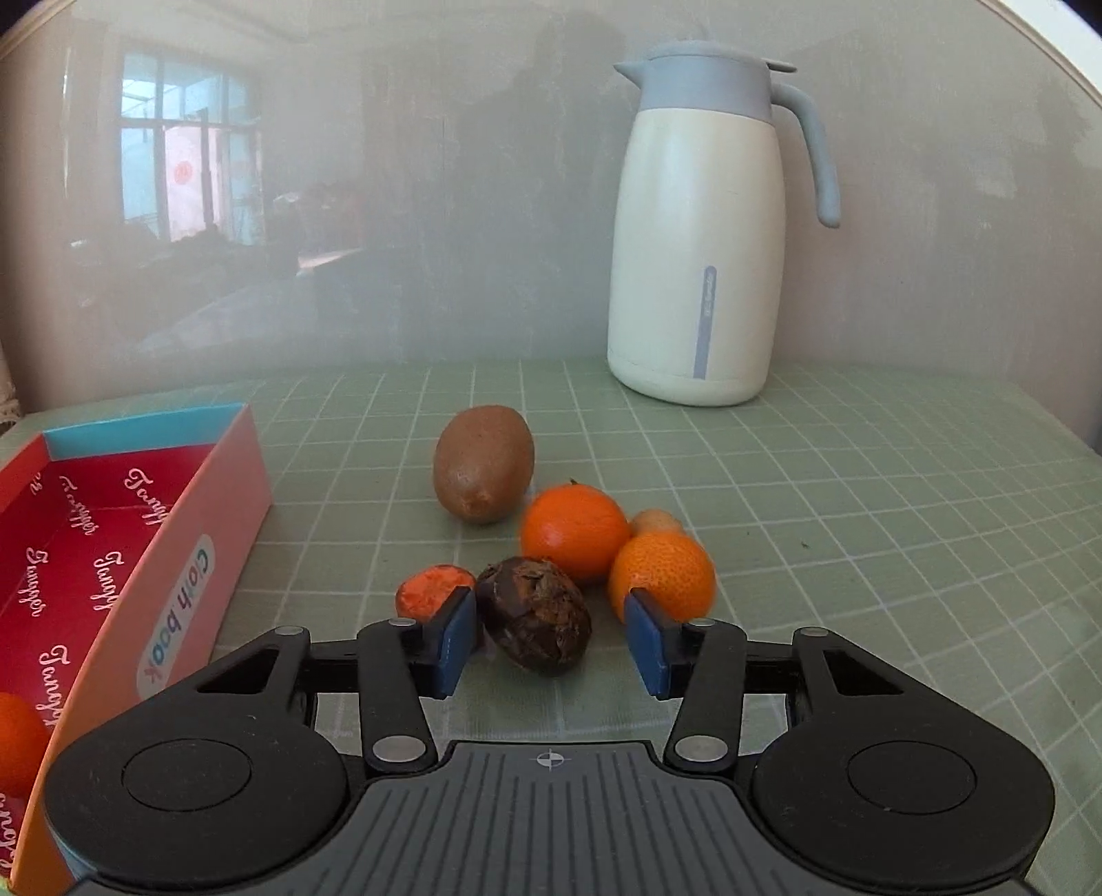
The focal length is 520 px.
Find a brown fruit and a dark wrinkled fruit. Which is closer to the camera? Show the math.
Brown fruit: at (483, 462), depth: about 21.4 cm
Dark wrinkled fruit: at (534, 611), depth: about 13.8 cm
Comparison: 13.8 < 21.4
Closer to the camera: dark wrinkled fruit
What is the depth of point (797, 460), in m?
0.29
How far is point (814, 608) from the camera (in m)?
0.18
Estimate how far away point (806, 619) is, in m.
0.18
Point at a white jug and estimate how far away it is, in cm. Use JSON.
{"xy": [698, 247], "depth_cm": 29.1}
